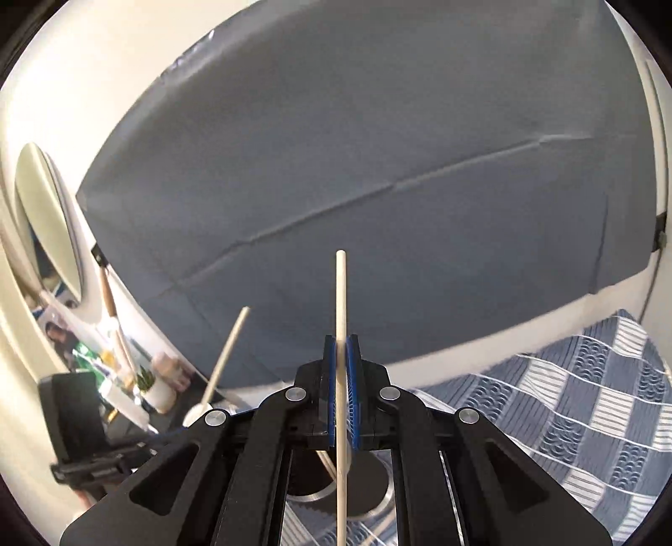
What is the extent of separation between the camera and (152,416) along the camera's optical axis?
0.49m

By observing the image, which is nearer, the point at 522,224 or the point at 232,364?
the point at 522,224

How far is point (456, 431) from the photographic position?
0.199 ft

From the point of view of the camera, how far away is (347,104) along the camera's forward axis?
0.24 m

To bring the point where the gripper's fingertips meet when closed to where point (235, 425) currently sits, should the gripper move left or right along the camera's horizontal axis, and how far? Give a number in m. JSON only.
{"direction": "left", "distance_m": 0.032}

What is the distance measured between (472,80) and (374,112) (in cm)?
12.8

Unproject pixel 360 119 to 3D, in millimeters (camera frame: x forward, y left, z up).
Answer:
(246, -29, 176)

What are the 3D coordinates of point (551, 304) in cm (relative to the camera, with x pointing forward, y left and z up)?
(34.5, -39.2, -4.5)

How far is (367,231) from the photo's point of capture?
319mm

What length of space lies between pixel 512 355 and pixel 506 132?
1.140 feet

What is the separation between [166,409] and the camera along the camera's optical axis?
1.608 feet

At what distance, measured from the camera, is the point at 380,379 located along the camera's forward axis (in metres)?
0.09

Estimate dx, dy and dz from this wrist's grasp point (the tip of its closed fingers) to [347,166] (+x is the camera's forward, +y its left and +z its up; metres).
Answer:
(0.149, -0.013, 0.166)

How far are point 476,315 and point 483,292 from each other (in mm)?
46

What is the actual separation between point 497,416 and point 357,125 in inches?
16.95

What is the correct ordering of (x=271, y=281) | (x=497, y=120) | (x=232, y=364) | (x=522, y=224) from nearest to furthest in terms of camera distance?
(x=497, y=120) → (x=522, y=224) → (x=271, y=281) → (x=232, y=364)

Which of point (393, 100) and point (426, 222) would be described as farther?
point (426, 222)

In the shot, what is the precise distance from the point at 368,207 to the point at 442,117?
142 mm

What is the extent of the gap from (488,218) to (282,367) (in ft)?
1.50

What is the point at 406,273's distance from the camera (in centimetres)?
34.7

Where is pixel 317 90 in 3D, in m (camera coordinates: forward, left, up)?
(0.231, 0.020, 0.209)

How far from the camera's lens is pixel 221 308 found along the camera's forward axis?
1.408ft

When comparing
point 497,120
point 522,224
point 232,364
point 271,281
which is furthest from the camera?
point 232,364

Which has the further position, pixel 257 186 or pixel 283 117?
pixel 257 186

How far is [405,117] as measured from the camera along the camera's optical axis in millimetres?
238

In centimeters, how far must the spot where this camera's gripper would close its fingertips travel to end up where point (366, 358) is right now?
34.8

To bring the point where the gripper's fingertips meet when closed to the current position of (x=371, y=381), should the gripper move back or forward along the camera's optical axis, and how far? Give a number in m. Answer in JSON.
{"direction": "back", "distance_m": 0.043}
